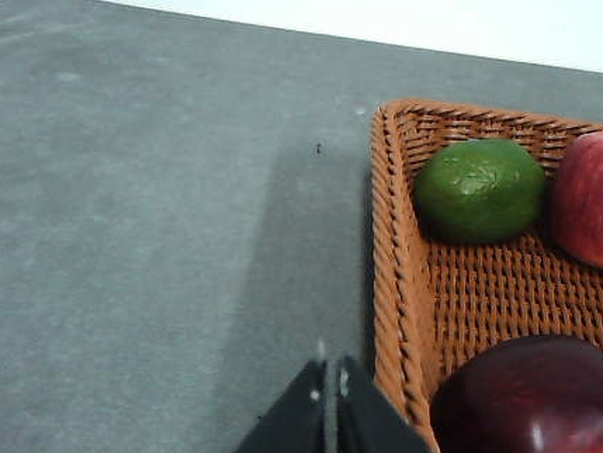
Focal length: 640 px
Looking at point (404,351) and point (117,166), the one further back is point (117,166).
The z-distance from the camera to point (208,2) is 71.5 centimetres.
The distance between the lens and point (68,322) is 29.7 centimetres.
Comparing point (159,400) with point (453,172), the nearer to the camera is point (159,400).
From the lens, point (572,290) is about 33.6 centimetres away.
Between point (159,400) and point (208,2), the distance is 55.4 centimetres.
